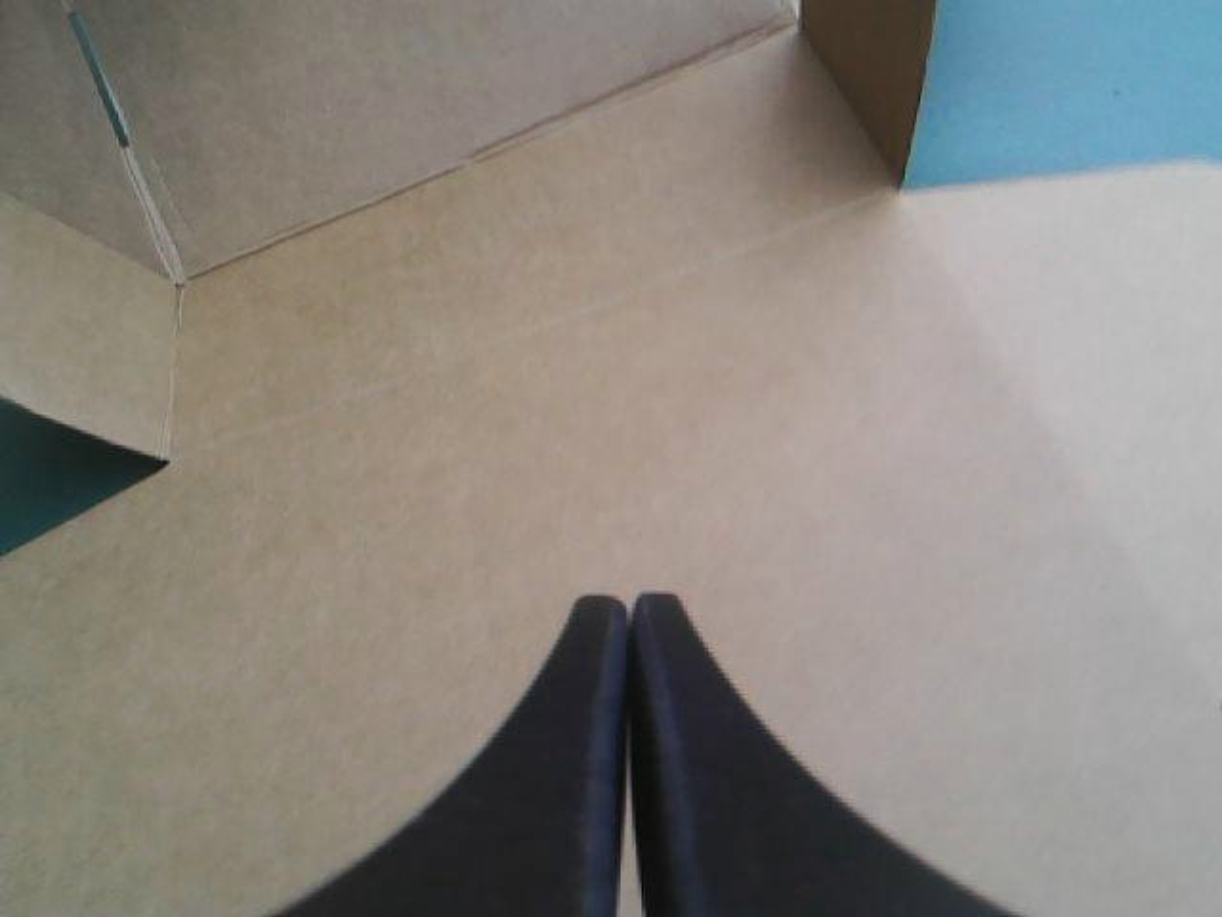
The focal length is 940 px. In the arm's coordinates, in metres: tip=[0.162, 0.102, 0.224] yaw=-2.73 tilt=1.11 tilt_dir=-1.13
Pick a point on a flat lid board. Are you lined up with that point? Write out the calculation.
Flat lid board: at (573, 381)
Going straight down, the gripper lands: below the image
Offset right in the image ≈ -0.024 m
Offset up in the image ≈ 0.183 m
Image right, in the arm's axes = (cos(yaw), sin(yaw)) = (cos(-2.73), sin(-2.73)) = (-0.916, -0.400)
Image up, in the arm's axes = (-sin(yaw), cos(yaw)) = (0.400, -0.916)
Move = offset right * image right + offset up * image up = -0.024 * (-0.916, -0.400) + 0.183 * (0.400, -0.916) = (0.095, -0.158) m
New position = tip + move = (0.162, 0.102) + (0.095, -0.158) = (0.257, -0.056) m
Length of the move = sqrt(0.095^2 + (-0.158)^2) = 0.184 m
Lined up (within 0.02 m)? 0.184 >= 0.02, so no
